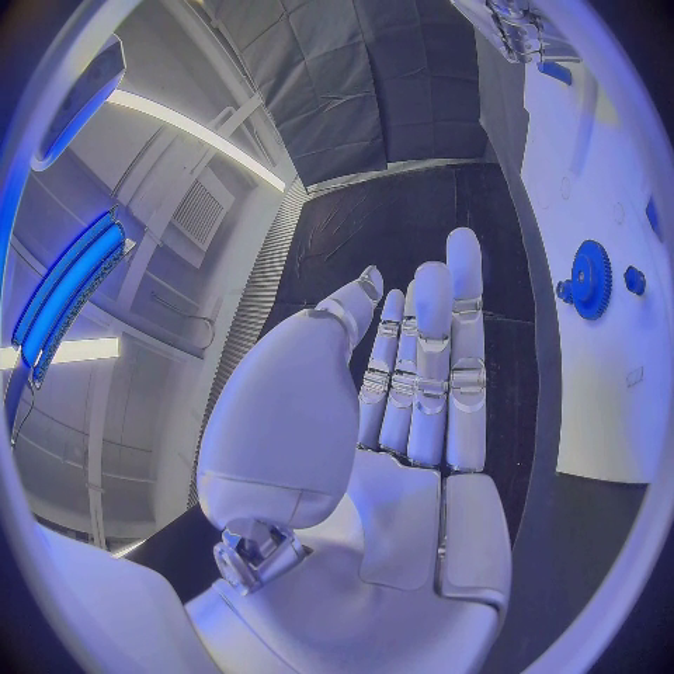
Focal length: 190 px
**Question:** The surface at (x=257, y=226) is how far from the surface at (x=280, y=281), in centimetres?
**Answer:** approx 89.6 centimetres

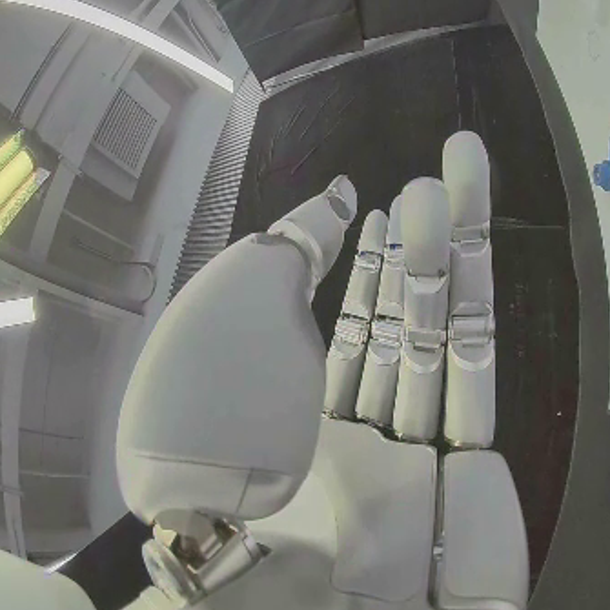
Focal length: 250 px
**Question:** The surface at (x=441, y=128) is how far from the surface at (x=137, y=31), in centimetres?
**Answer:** approx 163.9 centimetres

